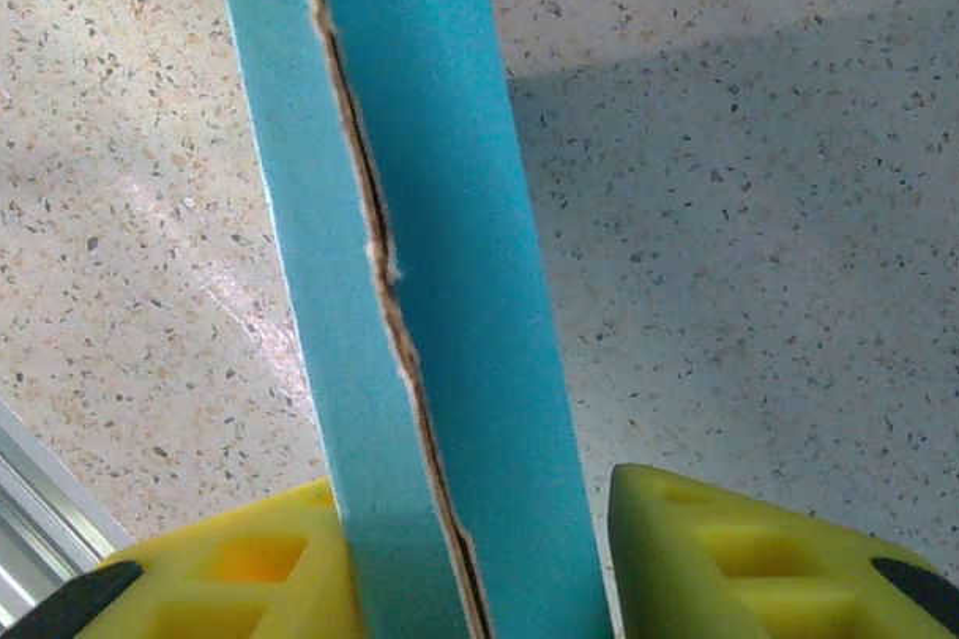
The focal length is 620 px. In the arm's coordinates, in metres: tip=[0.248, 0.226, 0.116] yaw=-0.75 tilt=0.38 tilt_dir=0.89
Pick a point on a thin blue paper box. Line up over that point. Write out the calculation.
Thin blue paper box: at (406, 7)
Spot straight below the gripper: (500, 496)
Gap right in the image ≈ -0.009 m
Gap up in the image ≈ 0.063 m
Image right, in the arm's axes = (cos(yaw), sin(yaw)) = (cos(-0.75), sin(-0.75)) = (0.732, -0.682)
Image up, in the arm's axes = (-sin(yaw), cos(yaw)) = (0.682, 0.732)
Move = gap right × image right + gap up × image up = -0.009 × (0.732, -0.682) + 0.063 × (0.682, 0.732) = (0.036, 0.052) m
Goal = tip + move = (0.248, 0.226) + (0.036, 0.052) = (0.284, 0.278) m
Length of the move = √(0.036² + 0.052²) = 0.063 m
Already lined up (within 0.02 m)? 0.063 ≥ 0.02, so no
